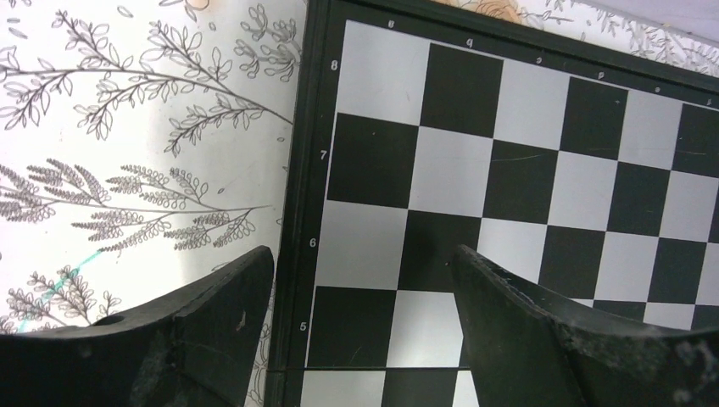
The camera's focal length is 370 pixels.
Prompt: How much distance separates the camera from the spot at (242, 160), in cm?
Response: roughly 15.8 centimetres

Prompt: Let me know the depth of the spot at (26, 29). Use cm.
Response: roughly 13.5 centimetres

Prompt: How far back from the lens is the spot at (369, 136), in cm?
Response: roughly 15.4 centimetres

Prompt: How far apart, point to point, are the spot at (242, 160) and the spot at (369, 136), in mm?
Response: roughly 55 millimetres

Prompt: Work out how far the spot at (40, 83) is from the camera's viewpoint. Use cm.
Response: roughly 13.8 centimetres

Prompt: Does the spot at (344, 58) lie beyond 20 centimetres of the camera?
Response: no

